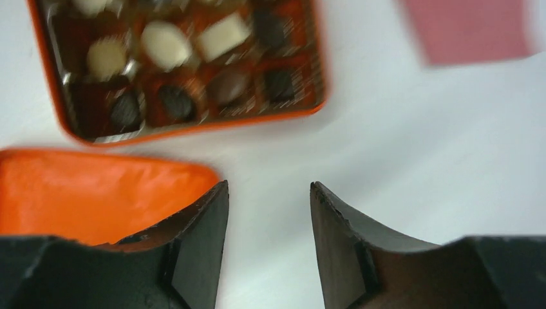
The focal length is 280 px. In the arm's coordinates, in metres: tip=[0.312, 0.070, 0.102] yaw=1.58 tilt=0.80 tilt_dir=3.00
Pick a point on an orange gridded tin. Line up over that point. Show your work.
Orange gridded tin: pixel (131, 99)
Where the gripper would land: (252, 162)
Error right in the image ≈ -0.092 m
Error up in the image ≈ 0.053 m
Image right, in the arm's axes = (cos(yaw), sin(yaw)) = (cos(1.58), sin(1.58)) = (-0.009, 1.000)
Image up, in the arm's axes = (-sin(yaw), cos(yaw)) = (-1.000, -0.009)
Move = error right · image right + error up · image up = -0.092 · (-0.009, 1.000) + 0.053 · (-1.000, -0.009) = (-0.052, -0.092) m
New position = tip + move = (0.312, 0.070) + (-0.052, -0.092) = (0.260, -0.022) m
Length of the move = √((-0.052)² + (-0.092)²) = 0.106 m
Lined up before moving (within 0.02 m)? 0.106 ≥ 0.02, so no
